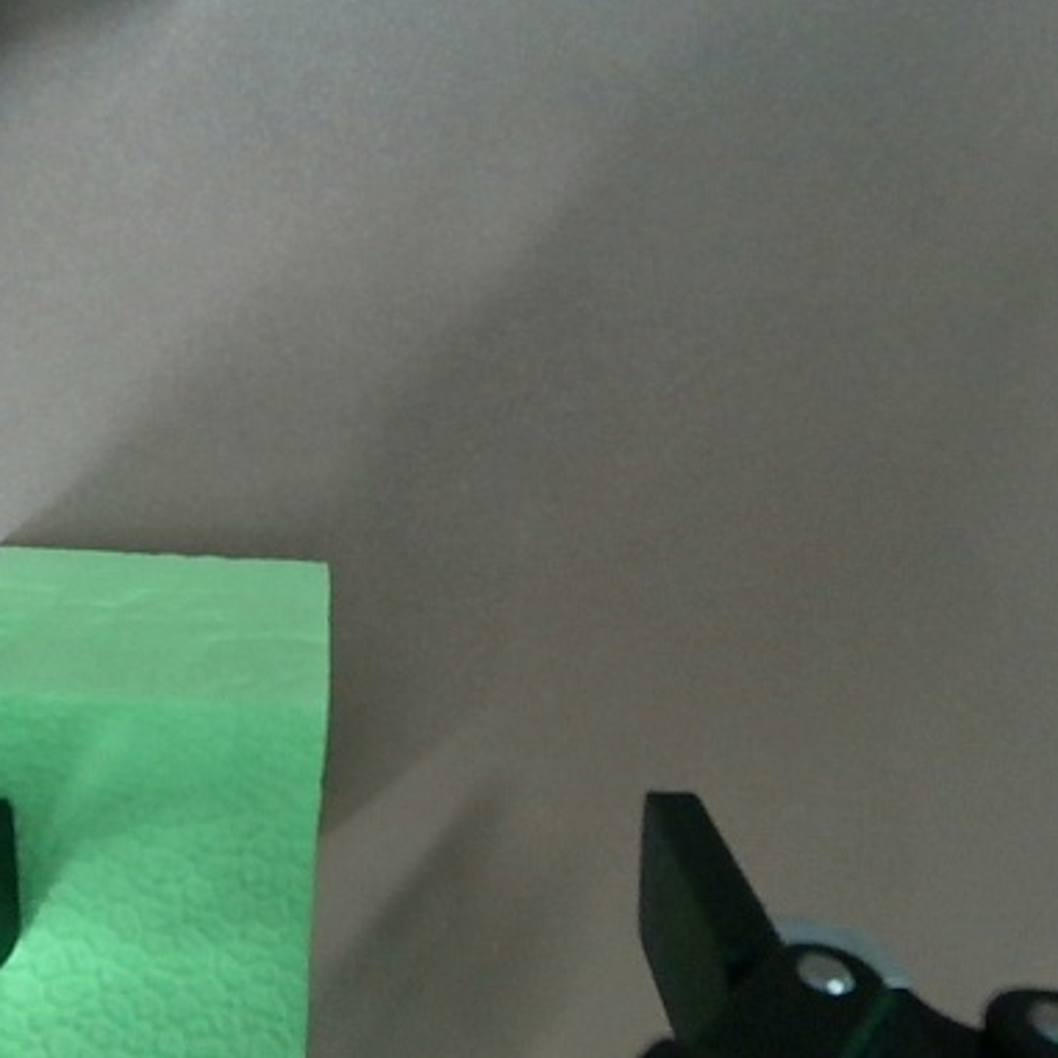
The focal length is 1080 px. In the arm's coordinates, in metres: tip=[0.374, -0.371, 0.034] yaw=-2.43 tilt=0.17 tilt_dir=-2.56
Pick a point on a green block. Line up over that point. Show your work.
Green block: pixel (123, 831)
Going straight down, the gripper lands at: (302, 740)
Error right in the image ≈ -0.028 m
Error up in the image ≈ 0.016 m (as if seen from straight overhead; perspective puts the point's pixel below the landing spot)
Image right, in the arm's axes = (cos(yaw), sin(yaw)) = (cos(-2.43), sin(-2.43)) = (-0.757, -0.653)
Image up, in the arm's axes = (-sin(yaw), cos(yaw)) = (0.653, -0.757)
Move = error right · image right + error up · image up = -0.028 · (-0.757, -0.653) + 0.016 · (0.653, -0.757) = (0.032, 0.006) m
New position = tip + move = (0.374, -0.371) + (0.032, 0.006) = (0.406, -0.365) m
Length of the move = √(0.032² + 0.006²) = 0.033 m
Lined up already (within 0.02 m)? 0.033 ≥ 0.02, so no
